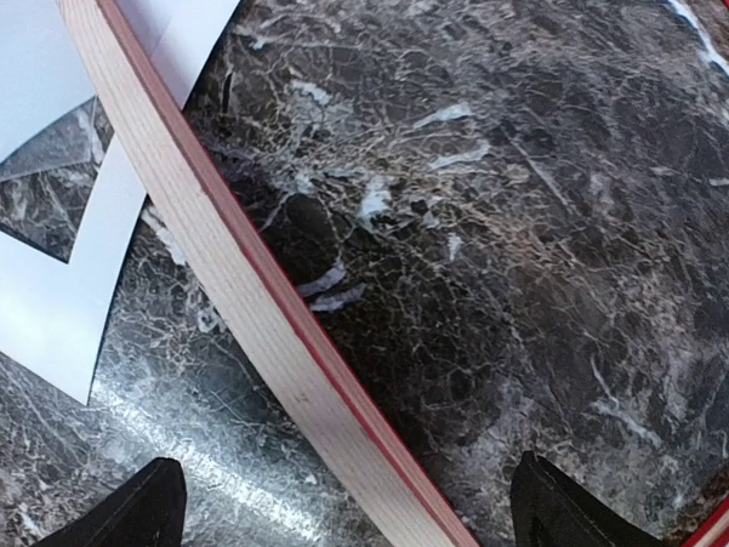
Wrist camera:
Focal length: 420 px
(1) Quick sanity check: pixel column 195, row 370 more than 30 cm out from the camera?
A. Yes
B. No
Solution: B.
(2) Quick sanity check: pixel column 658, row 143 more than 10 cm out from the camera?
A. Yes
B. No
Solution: A.
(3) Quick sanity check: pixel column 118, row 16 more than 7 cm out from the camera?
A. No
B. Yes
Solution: B.
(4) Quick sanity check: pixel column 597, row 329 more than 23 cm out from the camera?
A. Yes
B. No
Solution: B.
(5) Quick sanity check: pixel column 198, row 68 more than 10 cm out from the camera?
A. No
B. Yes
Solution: B.
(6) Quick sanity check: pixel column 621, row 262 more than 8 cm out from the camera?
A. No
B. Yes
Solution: B.
